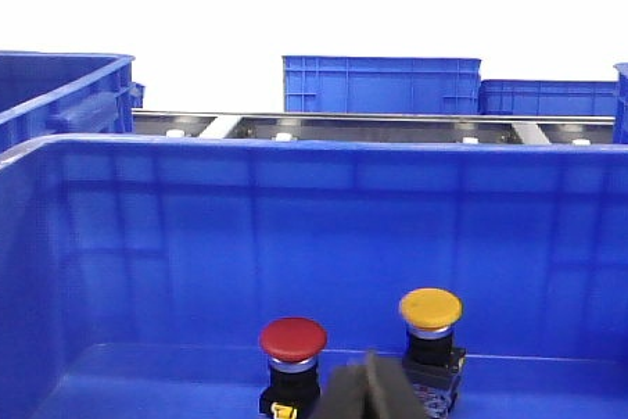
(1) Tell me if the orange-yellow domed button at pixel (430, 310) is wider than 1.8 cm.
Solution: yes
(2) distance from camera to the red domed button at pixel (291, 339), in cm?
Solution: Depth: 39.4 cm.
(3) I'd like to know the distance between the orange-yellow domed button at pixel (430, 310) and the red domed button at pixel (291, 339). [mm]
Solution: My estimate is 86 mm.
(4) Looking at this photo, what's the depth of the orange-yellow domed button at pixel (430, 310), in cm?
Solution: Somewhere near 41.6 cm.
